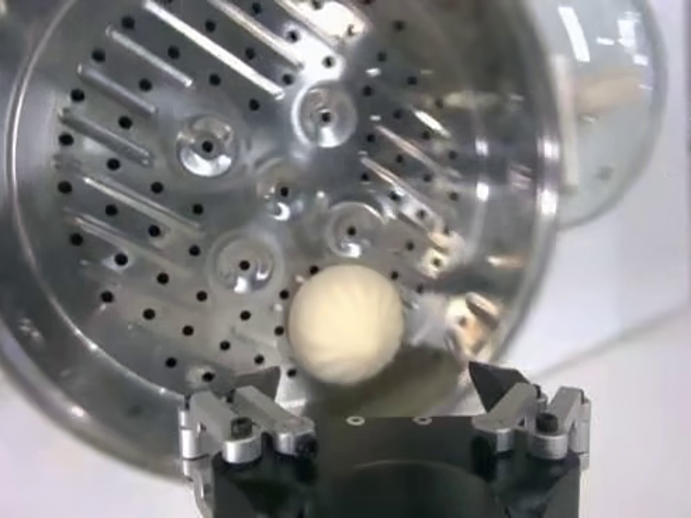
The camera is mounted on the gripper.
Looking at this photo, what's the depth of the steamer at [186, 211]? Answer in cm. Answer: I'd estimate 27.4 cm.
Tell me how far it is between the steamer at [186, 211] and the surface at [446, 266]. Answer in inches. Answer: Approximately 6.9 in.
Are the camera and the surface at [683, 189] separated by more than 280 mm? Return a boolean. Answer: true
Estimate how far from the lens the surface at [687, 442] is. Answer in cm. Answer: Estimated at 42.8 cm.
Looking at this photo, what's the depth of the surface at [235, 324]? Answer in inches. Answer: Roughly 11.6 in from the viewpoint.
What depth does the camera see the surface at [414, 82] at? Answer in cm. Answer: Approximately 30.1 cm.
